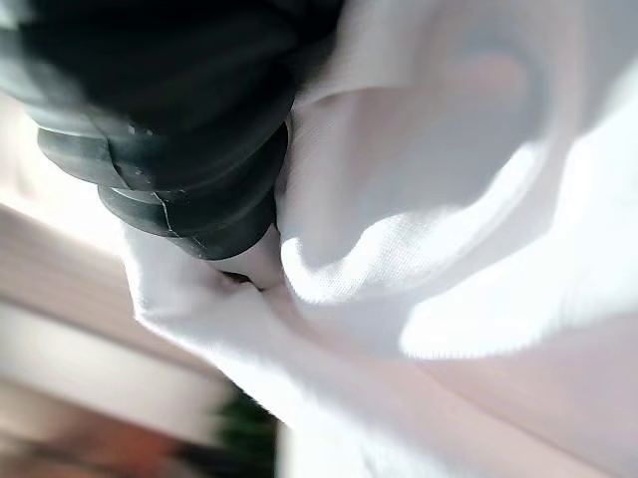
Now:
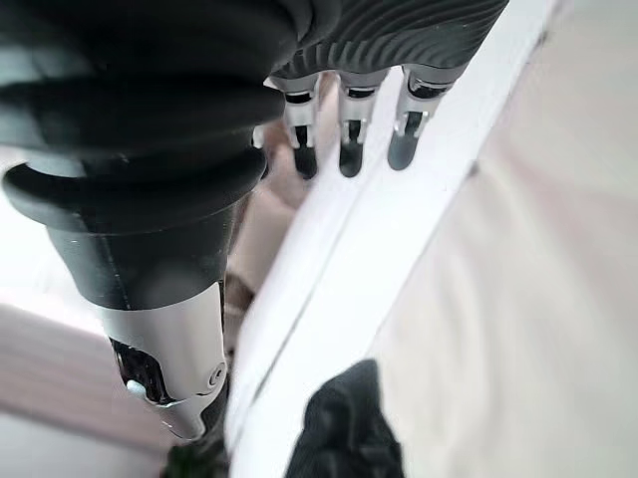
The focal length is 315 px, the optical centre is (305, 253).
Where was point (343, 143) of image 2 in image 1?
moved
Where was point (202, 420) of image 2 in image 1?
on the gripper
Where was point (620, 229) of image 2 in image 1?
out of view
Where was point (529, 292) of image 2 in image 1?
out of view
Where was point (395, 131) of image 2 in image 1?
moved
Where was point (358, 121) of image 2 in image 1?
moved
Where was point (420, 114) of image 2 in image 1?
moved
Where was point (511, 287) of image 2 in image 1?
out of view
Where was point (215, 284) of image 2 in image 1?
on the gripper
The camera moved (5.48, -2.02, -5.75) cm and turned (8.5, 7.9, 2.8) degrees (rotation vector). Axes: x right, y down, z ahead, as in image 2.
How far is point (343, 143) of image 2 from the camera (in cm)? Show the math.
Match in image 1: it moved, so can't triangulate
Estimated depth ≈ 17.0 cm
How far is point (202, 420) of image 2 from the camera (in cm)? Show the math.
Match in image 1: it moves with the camera, so can't triangulate
Estimated depth ≈ 9.0 cm
